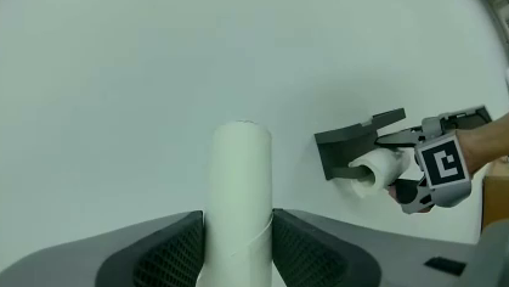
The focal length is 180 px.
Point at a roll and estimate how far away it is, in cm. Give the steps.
Position in the image: (239, 208)
Endpoints: (205, 211), (271, 211)
Apparent size = 271 − 205 = 66 px
Actual size ≈ 3.7 cm
Distance = focal length × actual size ÷ apparent size = 180 × 3.7 ÷ 66 = 10.1 cm
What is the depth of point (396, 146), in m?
0.245
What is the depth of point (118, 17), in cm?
35.3
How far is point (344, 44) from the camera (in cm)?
40.0
